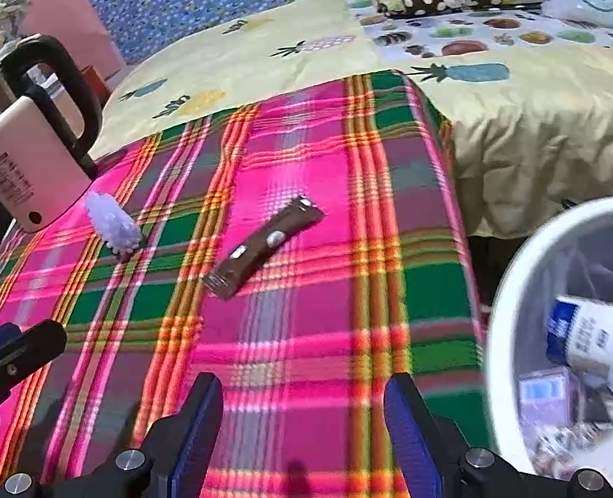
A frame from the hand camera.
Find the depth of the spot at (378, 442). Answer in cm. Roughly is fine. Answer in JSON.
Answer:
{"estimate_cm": 16}
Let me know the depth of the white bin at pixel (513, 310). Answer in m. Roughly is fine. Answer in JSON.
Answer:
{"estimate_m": 0.17}
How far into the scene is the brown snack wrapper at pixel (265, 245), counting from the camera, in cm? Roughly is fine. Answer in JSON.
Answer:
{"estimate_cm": 26}
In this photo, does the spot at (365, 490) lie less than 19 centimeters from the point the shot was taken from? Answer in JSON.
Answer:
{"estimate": true}
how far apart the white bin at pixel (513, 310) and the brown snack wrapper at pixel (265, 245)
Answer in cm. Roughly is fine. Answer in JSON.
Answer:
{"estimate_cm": 16}
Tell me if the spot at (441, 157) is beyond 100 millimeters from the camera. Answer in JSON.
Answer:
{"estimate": true}
